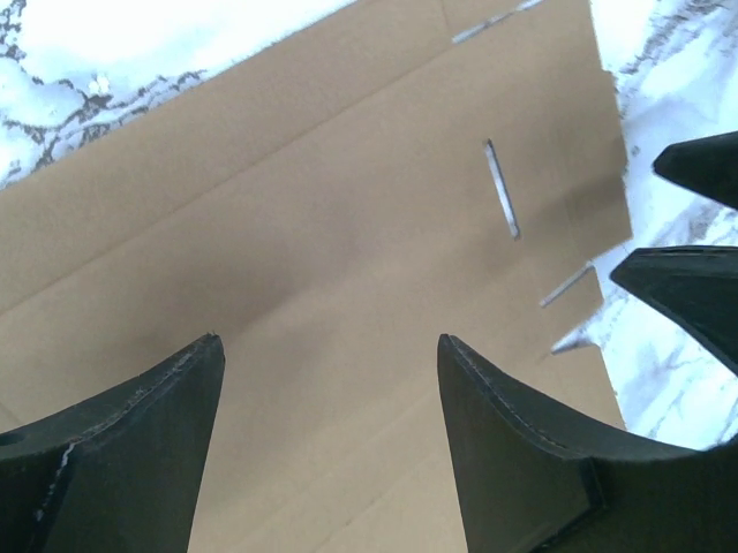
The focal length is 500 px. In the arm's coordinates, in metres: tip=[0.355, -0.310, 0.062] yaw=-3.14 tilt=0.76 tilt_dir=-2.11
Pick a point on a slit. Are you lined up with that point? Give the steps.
Slit: at (489, 146)
Going straight down, the gripper lands at: (279, 307)
Gap right in the picture ≈ 0.093 m
Gap up in the picture ≈ 0.060 m
Picture right, in the arm's axes = (cos(yaw), sin(yaw)) = (cos(-3.14), sin(-3.14)) = (-1.000, -0.002)
Picture up, in the arm's axes = (-sin(yaw), cos(yaw)) = (0.002, -1.000)
Move = gap right × picture right + gap up × picture up = 0.093 × (-1.000, -0.002) + 0.060 × (0.002, -1.000) = (-0.093, -0.060) m
Target = tip + move = (0.355, -0.310) + (-0.093, -0.060) = (0.262, -0.370) m
Distance to move = √((-0.093)² + (-0.060)²) = 0.111 m
Lined up (within 0.02 m)? 0.111 ≥ 0.02, so no
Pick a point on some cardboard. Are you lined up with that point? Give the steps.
Cardboard: at (278, 218)
Going straight down, the gripper lands at: (279, 307)
Gap right in the picture ≈ 0.000 m
Gap up in the picture ≈ 0.033 m
Picture right, in the arm's axes = (cos(yaw), sin(yaw)) = (cos(-3.14), sin(-3.14)) = (-1.000, -0.002)
Picture up, in the arm's axes = (-sin(yaw), cos(yaw)) = (0.002, -1.000)
Move = gap right × picture right + gap up × picture up = 0.000 × (-1.000, -0.002) + 0.033 × (0.002, -1.000) = (0.000, -0.033) m
Target = tip + move = (0.355, -0.310) + (0.000, -0.033) = (0.355, -0.343) m
Distance to move = √(0.000² + (-0.033)²) = 0.033 m
Lined up (within 0.02 m)? 0.033 ≥ 0.02, so no
